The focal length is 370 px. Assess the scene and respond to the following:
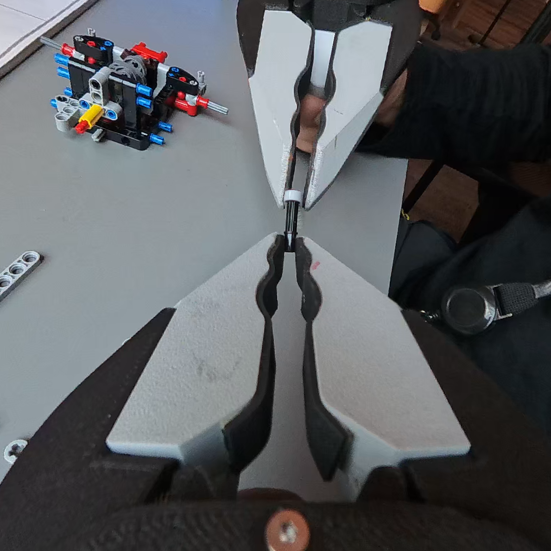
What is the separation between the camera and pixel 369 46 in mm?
175

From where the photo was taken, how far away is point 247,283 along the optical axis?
0.344 feet

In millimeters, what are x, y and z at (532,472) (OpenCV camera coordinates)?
(42, 32, 59)

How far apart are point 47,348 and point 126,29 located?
0.308 m

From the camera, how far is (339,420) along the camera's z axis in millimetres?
68

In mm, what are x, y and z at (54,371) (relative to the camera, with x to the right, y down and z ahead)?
(-90, 40, 159)

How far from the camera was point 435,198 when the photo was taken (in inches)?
62.07

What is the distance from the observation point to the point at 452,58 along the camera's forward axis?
0.318 m

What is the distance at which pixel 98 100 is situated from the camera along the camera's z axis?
22.8 centimetres

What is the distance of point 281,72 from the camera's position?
173 mm

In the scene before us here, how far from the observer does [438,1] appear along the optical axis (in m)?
0.539

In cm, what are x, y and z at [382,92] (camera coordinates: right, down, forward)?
(5.0, -8.5, 17.0)

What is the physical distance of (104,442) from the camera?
67 mm
